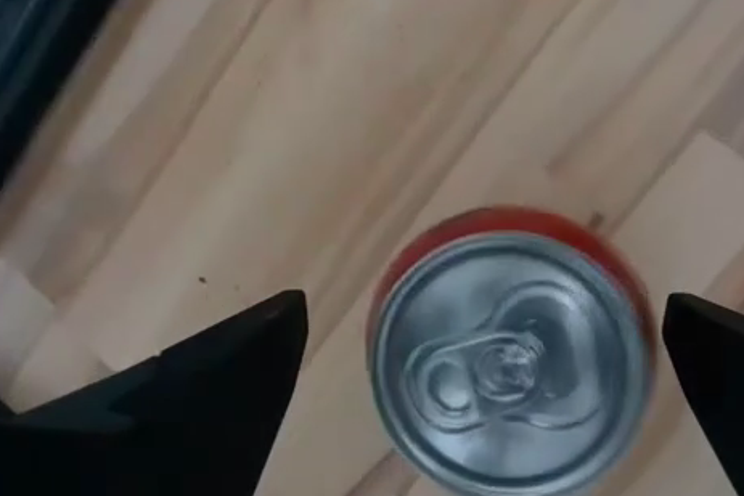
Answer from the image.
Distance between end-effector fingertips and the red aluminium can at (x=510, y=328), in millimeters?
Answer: Close to 11 millimeters.
